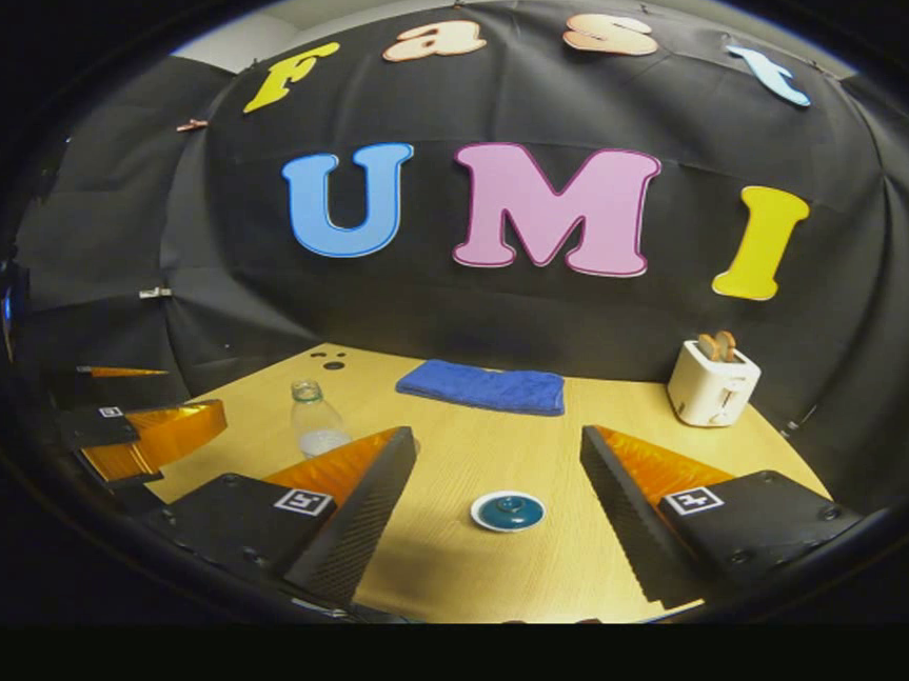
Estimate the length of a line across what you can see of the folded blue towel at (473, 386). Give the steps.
Physical span ≈ 36.1 cm
Opposite edges: (401, 378), (562, 397)
Span in the image = √((562 - 401)² + (397 - 378)²) = 162 px
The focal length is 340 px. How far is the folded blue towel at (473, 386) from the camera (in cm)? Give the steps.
Distance = focal length · physical span / span in the image = 340 · 36.1 / 162 = 75.8 cm
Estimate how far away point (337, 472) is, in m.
0.10
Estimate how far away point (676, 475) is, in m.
0.09
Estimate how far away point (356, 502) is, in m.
0.07
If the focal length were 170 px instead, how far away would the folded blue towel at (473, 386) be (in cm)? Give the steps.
Distance = focal length · physical span / span in the image = 170 · 36.1 / 162 = 37.9 cm
